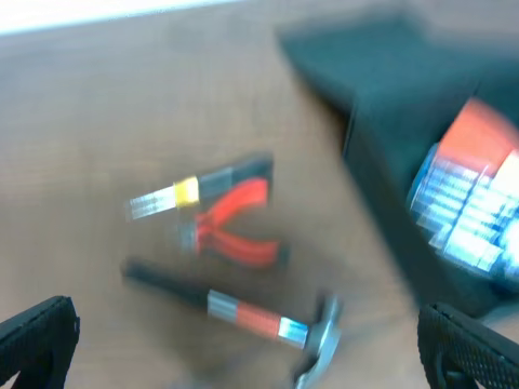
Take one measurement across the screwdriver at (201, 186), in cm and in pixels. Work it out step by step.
Real size ≈ 14.8 cm
Edge pixels: (126, 210), (273, 164)
Size in the image = √((273 − 126)² + (210 − 164)²) = 154 px
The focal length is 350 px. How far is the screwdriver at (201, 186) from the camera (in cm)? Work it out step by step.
Depth = focal length × real size / size in the image = 350 × 14.8 / 154 = 33.6 cm
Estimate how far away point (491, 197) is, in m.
0.282
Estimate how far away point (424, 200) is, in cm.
29.5
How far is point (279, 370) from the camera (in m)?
0.252
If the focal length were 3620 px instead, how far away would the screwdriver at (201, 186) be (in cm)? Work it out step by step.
Depth = focal length × real size / size in the image = 3620 × 14.8 / 154 = 347.9 cm
